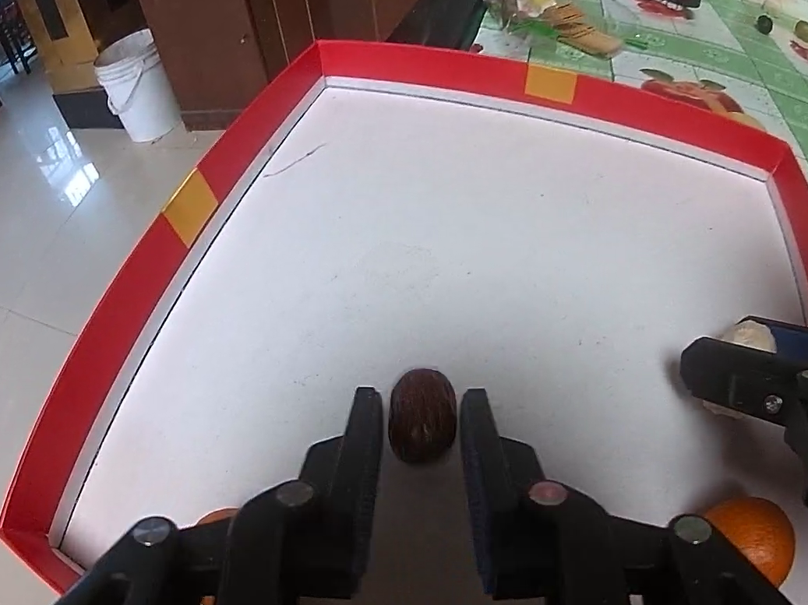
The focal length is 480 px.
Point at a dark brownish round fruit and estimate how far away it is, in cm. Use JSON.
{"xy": [423, 399], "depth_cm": 12.9}
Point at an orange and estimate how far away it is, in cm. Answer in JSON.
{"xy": [756, 525], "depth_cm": 8.8}
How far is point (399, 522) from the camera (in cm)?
12.0
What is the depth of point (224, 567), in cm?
5.7
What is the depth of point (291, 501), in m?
0.073
